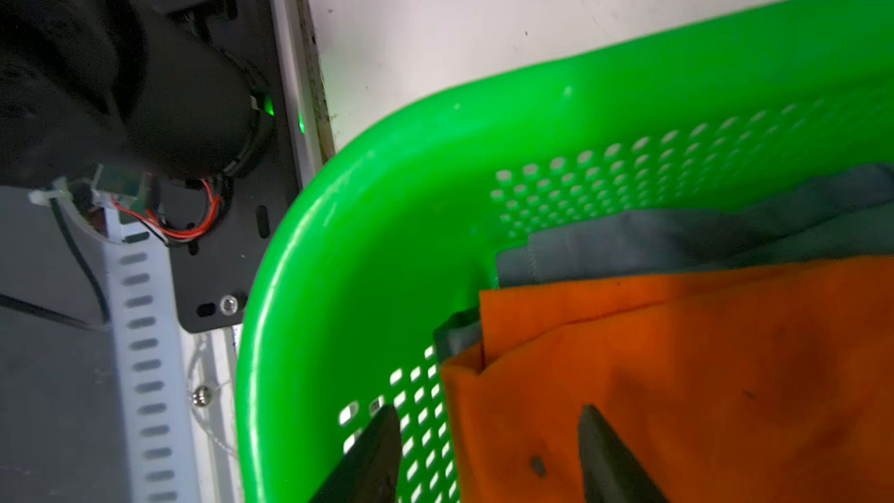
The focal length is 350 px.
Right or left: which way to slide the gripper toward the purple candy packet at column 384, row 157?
not in view
